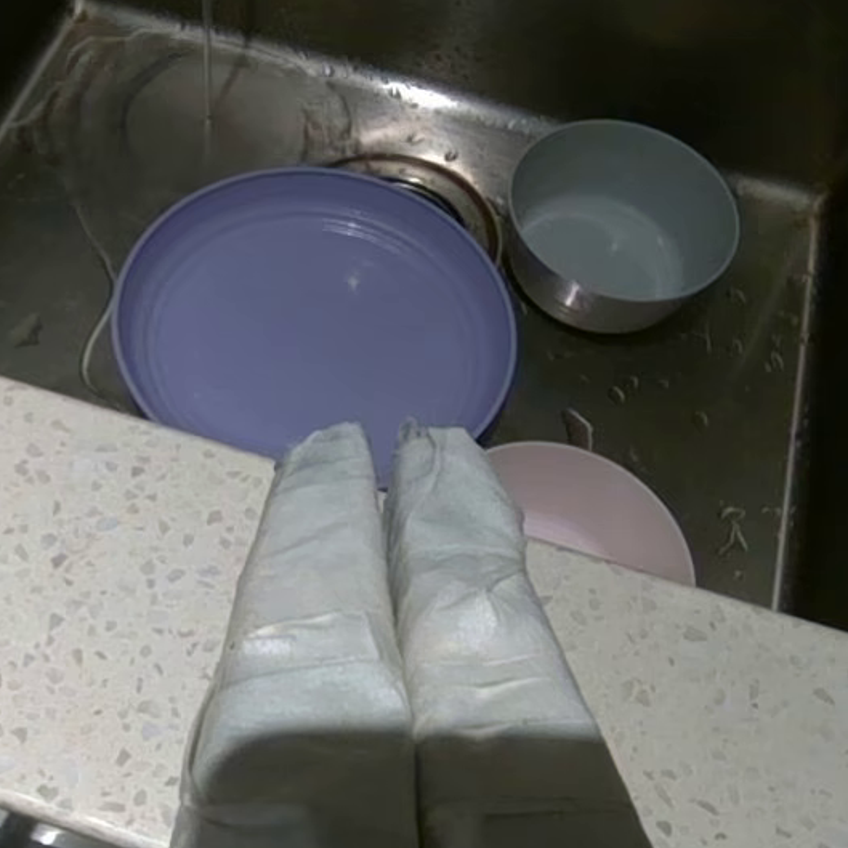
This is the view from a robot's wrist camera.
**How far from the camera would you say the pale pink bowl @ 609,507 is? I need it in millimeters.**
456 mm

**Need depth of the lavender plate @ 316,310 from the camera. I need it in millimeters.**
527 mm

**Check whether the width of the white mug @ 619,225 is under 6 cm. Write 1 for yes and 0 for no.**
0

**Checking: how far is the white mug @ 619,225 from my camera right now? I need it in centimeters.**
56.3 cm

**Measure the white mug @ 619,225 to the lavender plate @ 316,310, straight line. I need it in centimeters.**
18.0 cm

